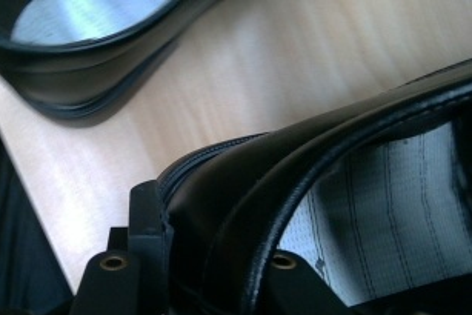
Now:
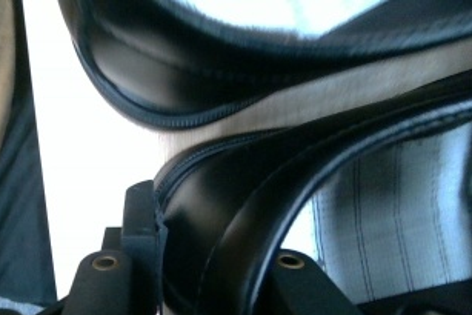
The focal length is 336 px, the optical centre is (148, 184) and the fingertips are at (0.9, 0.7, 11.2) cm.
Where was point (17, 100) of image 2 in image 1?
out of view
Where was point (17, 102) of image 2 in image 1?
out of view
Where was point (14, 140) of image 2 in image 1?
[3, 179]
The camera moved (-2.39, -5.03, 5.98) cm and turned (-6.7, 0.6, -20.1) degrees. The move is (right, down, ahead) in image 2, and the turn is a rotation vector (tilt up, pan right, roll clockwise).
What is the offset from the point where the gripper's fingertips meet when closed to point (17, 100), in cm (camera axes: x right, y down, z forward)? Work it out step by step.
In image 1: out of view, so can't triangulate
Depth by eye ≈ 21.4 cm
Right of the camera = (x − centre x) × depth / focal length = (17 − 148) × 21.4 / 336 = -8.3 cm
Down from the camera = (y − centre y) × depth / focal length = (100 − 184) × 21.4 / 336 = -5.3 cm
Offset = (right, down, depth) − fingertips = (-8.3, -5.3, 21.4) − (0.9, 0.7, 11.2) = (-9.2, -6.0, 10.2) cm
Would closing now pinch that exact spot? no
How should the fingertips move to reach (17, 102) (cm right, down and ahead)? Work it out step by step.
In image 1: out of view, so can't triangulate
Depth by eye ≈ 21.4 cm
Right of the camera = (x − centre x) × depth / focal length = (17 − 148) × 21.4 / 336 = -8.3 cm
Down from the camera = (y − centre y) × depth / focal length = (102 − 184) × 21.4 / 336 = -5.2 cm
Offset = (right, down, depth) − fingertips = (-8.3, -5.2, 21.4) − (0.9, 0.7, 11.2) = (-9.2, -5.9, 10.2) cm
Would closing now pinch that exact spot? no
